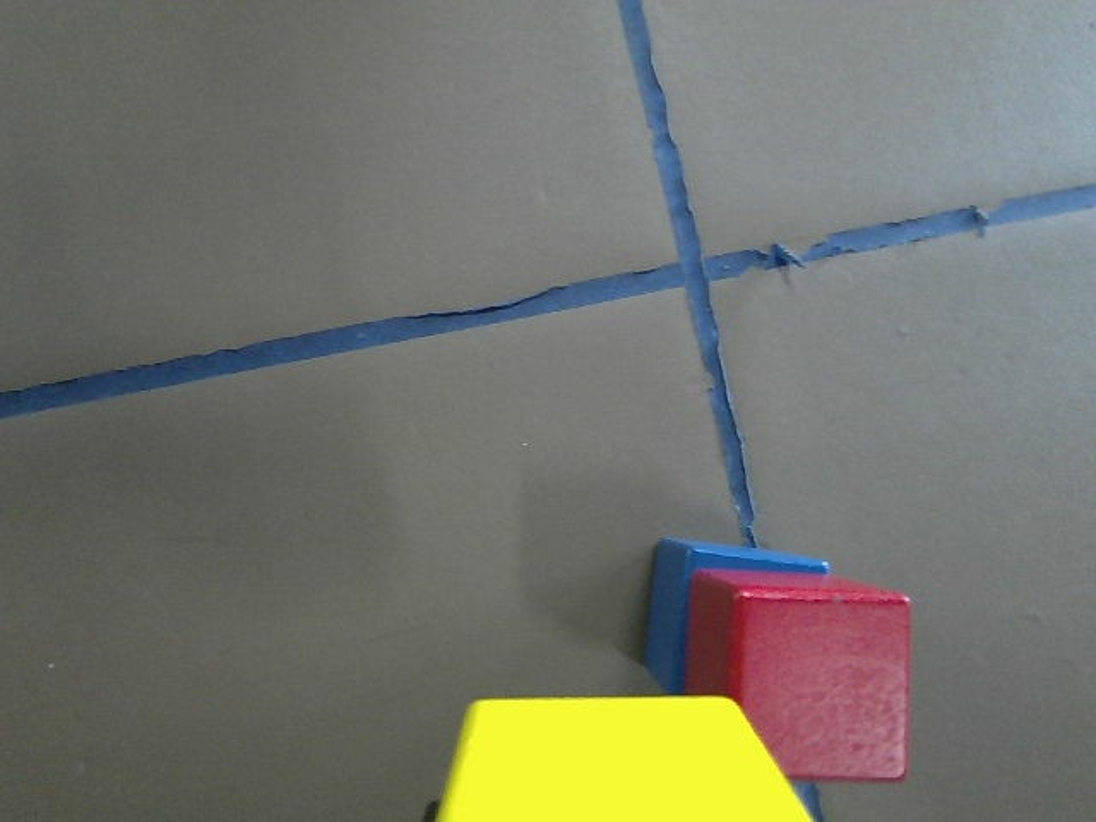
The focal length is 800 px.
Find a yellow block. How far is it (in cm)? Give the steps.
Position in the image: (619, 757)
Opposite edges: (454, 759), (771, 759)
Apparent size = 771 - 454 = 317 px
True size ≈ 5.1 cm
Depth = focal length × true size / apparent size = 800 × 5.1 / 317 = 12.9 cm
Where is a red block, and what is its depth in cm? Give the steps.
Position in the image: (809, 649)
Opposite edges: (687, 673), (908, 679)
Apparent size = √((908 - 687)² + (679 - 673)²) = 221 px
True size ≈ 6.2 cm
Depth = focal length × true size / apparent size = 800 × 6.2 / 221 = 22.4 cm
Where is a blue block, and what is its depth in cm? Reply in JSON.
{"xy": [679, 557], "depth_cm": 27.2}
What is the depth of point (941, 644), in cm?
31.5
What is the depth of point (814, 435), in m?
0.320
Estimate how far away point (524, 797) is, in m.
0.117
